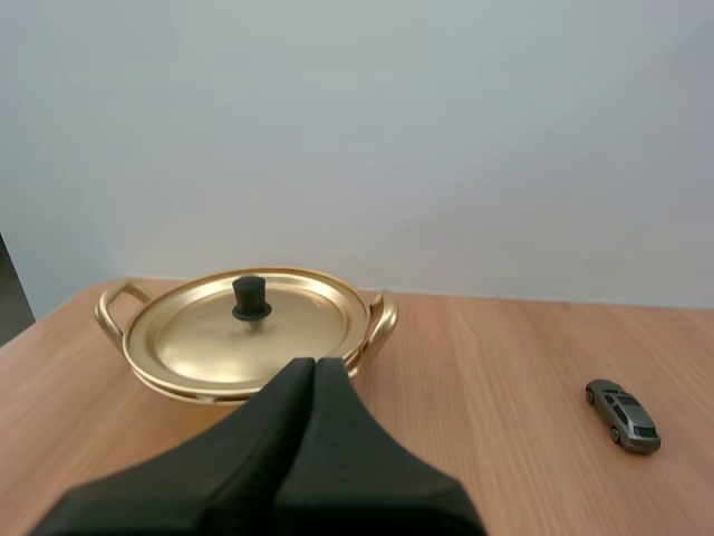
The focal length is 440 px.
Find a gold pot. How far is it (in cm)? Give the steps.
Pixel: (206, 341)
Endpoints: (118, 347), (395, 322)
Size in pixels = sqrt((395 - 118)^2 + (347 - 322)^2) = 278 px
Real size ≈ 17.6 cm
Depth = focal length * real size / size in pixels = 440 * 17.6 / 278 = 27.9 cm
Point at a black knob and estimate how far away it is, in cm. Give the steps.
Pixel: (251, 307)
Endpoints: (252, 276), (252, 321)
Size in pixels = 321 - 276 = 45 px
Real size ≈ 3.1 cm
Depth = focal length * real size / size in pixels = 440 * 3.1 / 45 = 30.3 cm
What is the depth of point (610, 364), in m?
0.39
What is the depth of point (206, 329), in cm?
29.6
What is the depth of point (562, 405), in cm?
34.2
